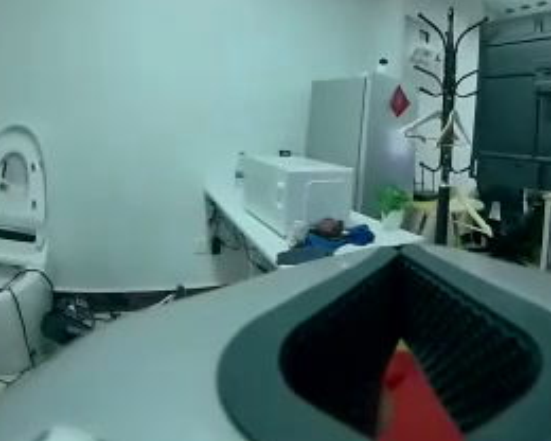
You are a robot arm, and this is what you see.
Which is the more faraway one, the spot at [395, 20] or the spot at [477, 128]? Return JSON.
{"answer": "spot at [395, 20]"}
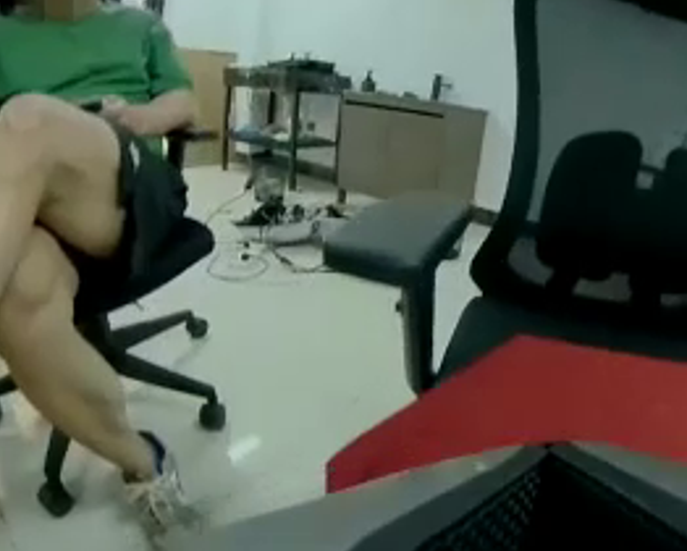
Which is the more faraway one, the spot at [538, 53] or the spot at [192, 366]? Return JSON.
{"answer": "spot at [192, 366]"}
